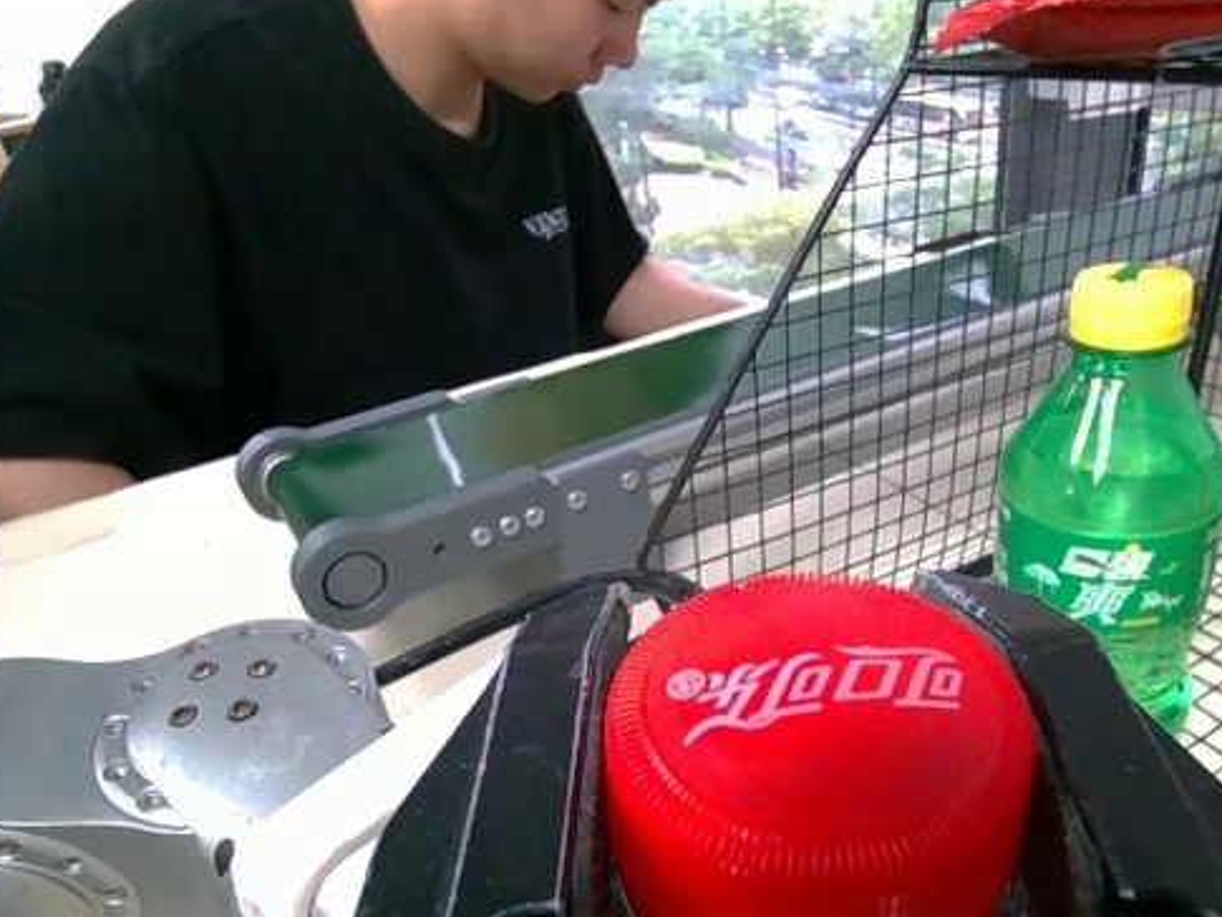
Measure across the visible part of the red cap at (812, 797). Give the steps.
Physical size ≈ 2.8 cm
Edge pixels: (608, 797), (1029, 797)
Apparent size = 1029 - 608 = 421 px
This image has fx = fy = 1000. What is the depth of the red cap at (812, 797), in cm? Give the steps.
Depth = focal length · physical size / apparent size = 1000 · 2.8 / 421 = 6.7 cm
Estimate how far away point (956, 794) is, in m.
0.06
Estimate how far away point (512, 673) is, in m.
0.08
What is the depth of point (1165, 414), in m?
0.25
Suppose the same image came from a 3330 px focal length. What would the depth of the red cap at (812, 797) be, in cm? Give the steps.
Depth = focal length · physical size / apparent size = 3330 · 2.8 / 421 = 22.1 cm
